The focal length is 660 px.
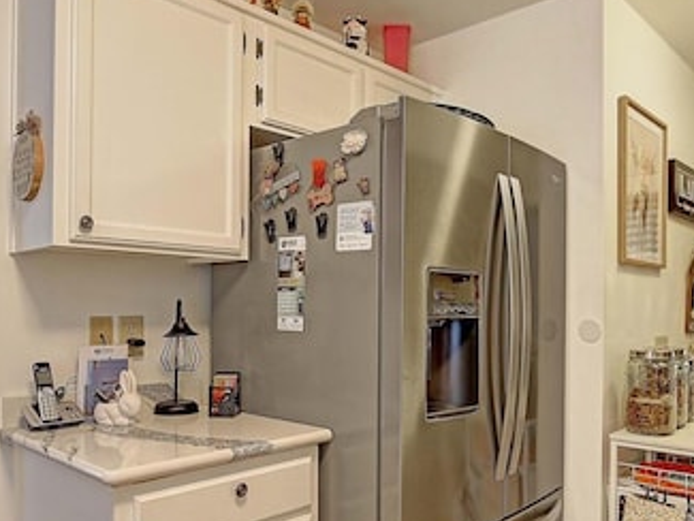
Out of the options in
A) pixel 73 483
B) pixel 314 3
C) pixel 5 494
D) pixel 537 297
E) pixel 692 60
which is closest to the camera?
pixel 73 483

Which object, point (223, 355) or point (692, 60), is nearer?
point (223, 355)

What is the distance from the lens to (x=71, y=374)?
1.95 metres

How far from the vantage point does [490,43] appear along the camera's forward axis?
107 inches

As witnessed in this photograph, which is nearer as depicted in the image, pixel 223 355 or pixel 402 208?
pixel 402 208

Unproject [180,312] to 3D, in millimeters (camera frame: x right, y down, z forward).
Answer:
(-522, 170, 2069)

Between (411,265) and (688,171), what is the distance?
76.4 inches

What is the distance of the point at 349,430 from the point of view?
176cm

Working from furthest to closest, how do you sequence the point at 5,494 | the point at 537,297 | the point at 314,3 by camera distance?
the point at 314,3, the point at 537,297, the point at 5,494

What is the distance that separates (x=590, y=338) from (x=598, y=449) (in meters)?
0.40

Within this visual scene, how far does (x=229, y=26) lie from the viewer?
6.63 ft

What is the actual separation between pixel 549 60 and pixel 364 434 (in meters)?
1.61

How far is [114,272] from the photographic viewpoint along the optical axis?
209 centimetres

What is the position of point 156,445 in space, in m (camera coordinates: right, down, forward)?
(-0.47, 0.46, 1.60)

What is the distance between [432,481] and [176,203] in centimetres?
104

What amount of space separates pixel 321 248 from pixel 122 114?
24.7 inches

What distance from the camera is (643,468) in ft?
7.07

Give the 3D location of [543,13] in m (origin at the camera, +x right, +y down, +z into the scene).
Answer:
(0.74, -0.92, 2.54)

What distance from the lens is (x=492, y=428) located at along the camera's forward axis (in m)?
1.91

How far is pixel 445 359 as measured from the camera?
1843 millimetres

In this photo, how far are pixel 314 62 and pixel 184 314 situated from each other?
953mm

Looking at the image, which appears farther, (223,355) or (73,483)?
(223,355)

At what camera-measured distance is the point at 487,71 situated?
2704 millimetres
